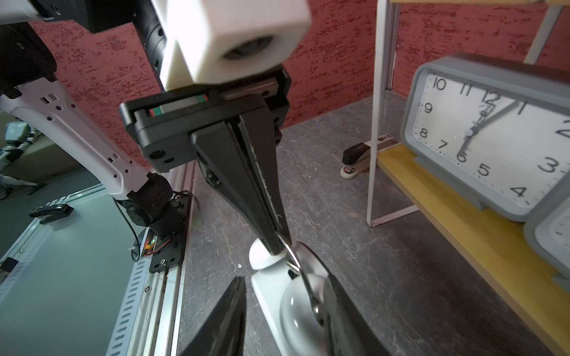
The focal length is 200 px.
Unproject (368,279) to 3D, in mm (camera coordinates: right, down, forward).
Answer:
(140, 158, 321)

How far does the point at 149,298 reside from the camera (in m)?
0.388

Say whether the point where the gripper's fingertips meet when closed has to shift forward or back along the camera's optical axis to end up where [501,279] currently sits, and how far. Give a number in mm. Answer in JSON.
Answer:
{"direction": "forward", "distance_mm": 60}

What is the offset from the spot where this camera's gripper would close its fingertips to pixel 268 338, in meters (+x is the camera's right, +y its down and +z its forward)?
(-0.021, 0.180, 0.204)

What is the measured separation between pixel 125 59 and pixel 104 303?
1.799 feet

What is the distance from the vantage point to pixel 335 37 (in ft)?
2.059

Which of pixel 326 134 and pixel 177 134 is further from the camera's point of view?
pixel 326 134

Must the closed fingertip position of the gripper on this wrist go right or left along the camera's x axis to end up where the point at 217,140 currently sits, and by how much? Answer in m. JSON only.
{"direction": "left", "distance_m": 0.034}

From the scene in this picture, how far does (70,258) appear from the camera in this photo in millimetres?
513

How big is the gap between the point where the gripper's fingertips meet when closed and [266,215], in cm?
3.7

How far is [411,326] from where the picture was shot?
0.271 meters

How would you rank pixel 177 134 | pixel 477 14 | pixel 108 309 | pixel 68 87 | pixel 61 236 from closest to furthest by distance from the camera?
1. pixel 177 134
2. pixel 108 309
3. pixel 477 14
4. pixel 68 87
5. pixel 61 236

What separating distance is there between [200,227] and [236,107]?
1.434ft

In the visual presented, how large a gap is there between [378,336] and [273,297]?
248 mm

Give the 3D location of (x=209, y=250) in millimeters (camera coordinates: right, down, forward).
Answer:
(-157, 154, 432)

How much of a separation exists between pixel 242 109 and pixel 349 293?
0.318 metres

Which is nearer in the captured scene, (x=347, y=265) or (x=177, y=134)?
(x=177, y=134)

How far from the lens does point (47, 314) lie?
0.417 meters

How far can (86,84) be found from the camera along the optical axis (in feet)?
1.785

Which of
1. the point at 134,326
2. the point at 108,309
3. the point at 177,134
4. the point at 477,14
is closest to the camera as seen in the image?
the point at 177,134

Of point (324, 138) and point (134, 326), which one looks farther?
point (324, 138)

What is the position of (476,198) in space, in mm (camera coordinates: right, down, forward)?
(192, 22, 196)

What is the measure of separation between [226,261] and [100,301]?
269 mm

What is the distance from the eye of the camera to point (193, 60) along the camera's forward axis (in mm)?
66

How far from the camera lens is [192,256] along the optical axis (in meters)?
0.433

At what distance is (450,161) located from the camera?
22.3 cm

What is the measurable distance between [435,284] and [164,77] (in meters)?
0.401
